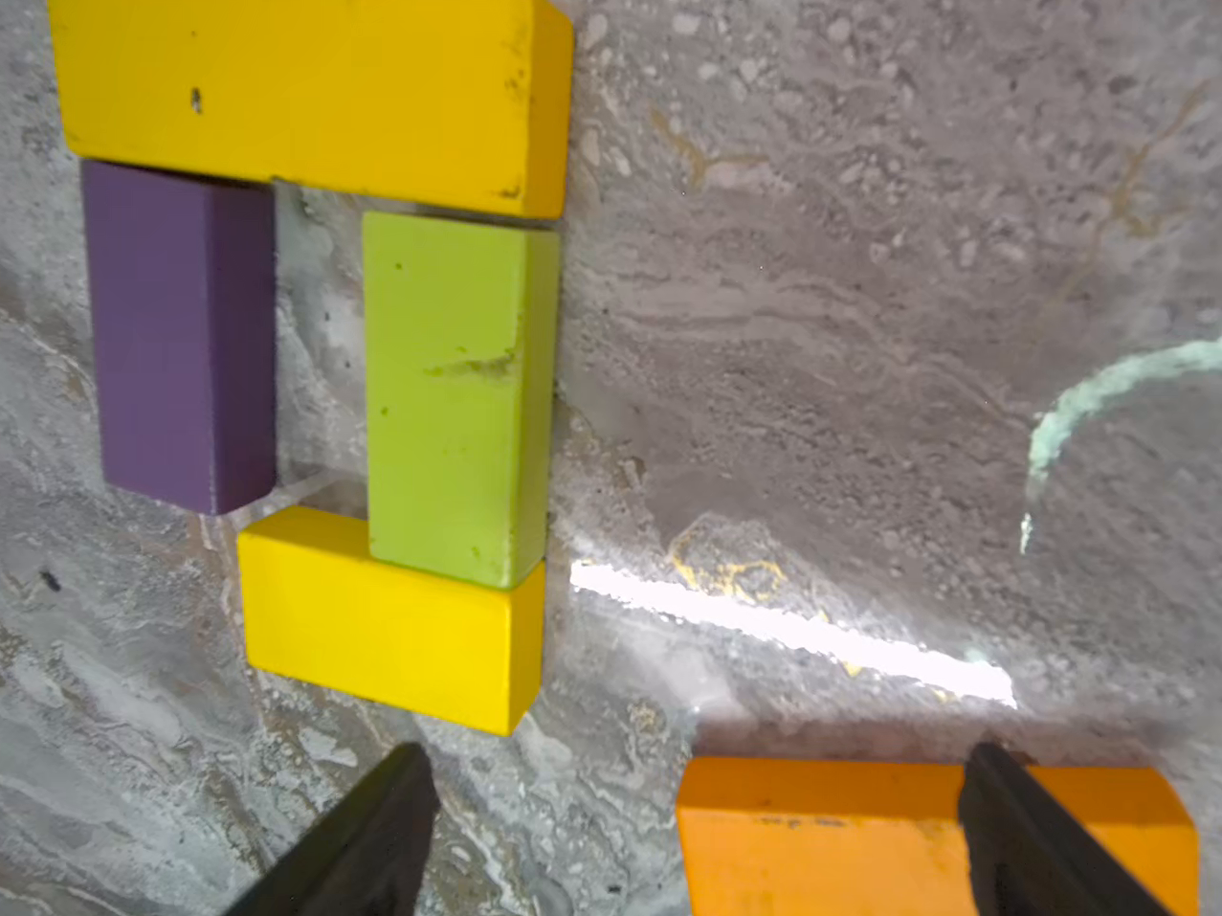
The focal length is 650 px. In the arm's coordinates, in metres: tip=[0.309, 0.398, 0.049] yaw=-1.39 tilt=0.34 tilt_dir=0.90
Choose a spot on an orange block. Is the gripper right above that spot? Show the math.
Orange block: at (825, 851)
Where the gripper would land: (731, 652)
Offset right in the picture ≈ 0.020 m
Offset up in the picture ≈ -0.028 m
Picture right, in the arm's axes = (cos(yaw), sin(yaw)) = (cos(-1.39), sin(-1.39)) = (0.180, -0.984)
Picture up, in the arm's axes = (-sin(yaw), cos(yaw)) = (0.984, 0.180)
Move = offset right · picture right + offset up · picture up = 0.020 · (0.180, -0.984) + (-0.028) · (0.984, 0.180) = (-0.024, -0.025) m
Goal = tip + move = (0.309, 0.398) + (-0.024, -0.025) = (0.285, 0.373) m
Length of the move = √((-0.024)² + (-0.025)²) = 0.035 m
Lined up (within 0.02 m)? 0.035 ≥ 0.02, so no
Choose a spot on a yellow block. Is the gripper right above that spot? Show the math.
Yellow block: at (372, 89)
Where the gripper would land: (731, 652)
Offset right in the picture ≈ -0.055 m
Offset up in the picture ≈ 0.094 m
Picture right, in the arm's axes = (cos(yaw), sin(yaw)) = (cos(-1.39), sin(-1.39)) = (0.180, -0.984)
Picture up, in the arm's axes = (-sin(yaw), cos(yaw)) = (0.984, 0.180)
Move = offset right · picture right + offset up · picture up = -0.055 · (0.180, -0.984) + 0.094 · (0.984, 0.180) = (0.083, 0.071) m
Goal = tip + move = (0.309, 0.398) + (0.083, 0.071) = (0.392, 0.469) m
Length of the move = √(0.083² + 0.071²) = 0.109 m
Lined up (within 0.02 m)? 0.109 ≥ 0.02, so no
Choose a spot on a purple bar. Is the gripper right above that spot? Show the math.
Purple bar: at (181, 233)
Where the gripper would land: (731, 652)
Offset right in the picture ≈ -0.097 m
Offset up in the picture ≈ 0.075 m
Picture right, in the arm's axes = (cos(yaw), sin(yaw)) = (cos(-1.39), sin(-1.39)) = (0.180, -0.984)
Picture up, in the arm's axes = (-sin(yaw), cos(yaw)) = (0.984, 0.180)
Move = offset right · picture right + offset up · picture up = -0.097 · (0.180, -0.984) + 0.075 · (0.984, 0.180) = (0.056, 0.109) m
Goal = tip + move = (0.309, 0.398) + (0.056, 0.109) = (0.365, 0.507) m
Length of the move = √(0.056² + 0.109²) = 0.123 m
Lined up (within 0.02 m)? 0.123 ≥ 0.02, so no
